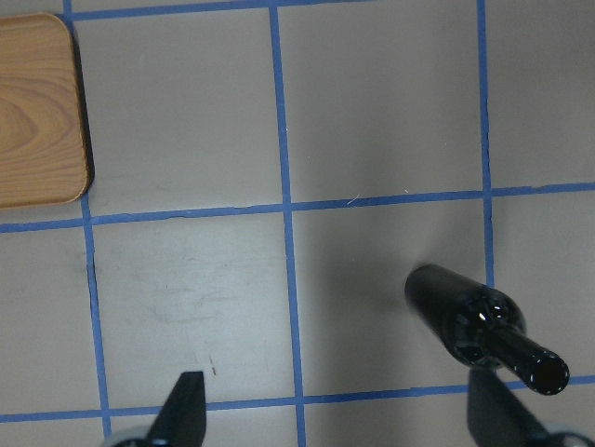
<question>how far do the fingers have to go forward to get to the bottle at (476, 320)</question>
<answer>7 in</answer>
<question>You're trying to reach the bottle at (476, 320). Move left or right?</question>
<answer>right</answer>
